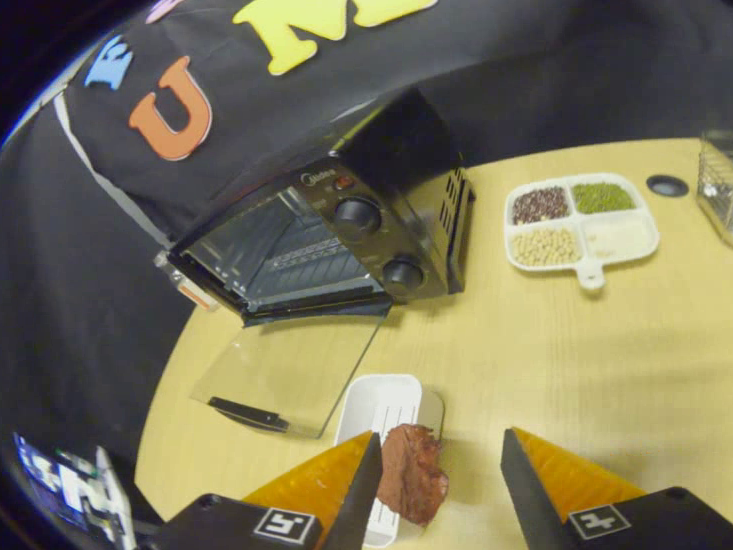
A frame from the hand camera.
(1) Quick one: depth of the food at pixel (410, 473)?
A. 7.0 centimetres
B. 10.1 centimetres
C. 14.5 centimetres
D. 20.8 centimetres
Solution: C.
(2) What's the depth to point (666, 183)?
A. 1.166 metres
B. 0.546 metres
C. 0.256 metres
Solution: C.
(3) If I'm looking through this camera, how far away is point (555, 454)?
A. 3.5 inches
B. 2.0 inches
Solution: A.
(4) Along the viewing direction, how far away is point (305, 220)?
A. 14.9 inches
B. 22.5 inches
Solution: B.
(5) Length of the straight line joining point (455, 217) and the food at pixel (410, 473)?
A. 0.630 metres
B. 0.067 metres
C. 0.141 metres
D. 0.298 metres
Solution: D.
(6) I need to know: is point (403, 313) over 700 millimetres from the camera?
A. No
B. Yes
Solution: A.
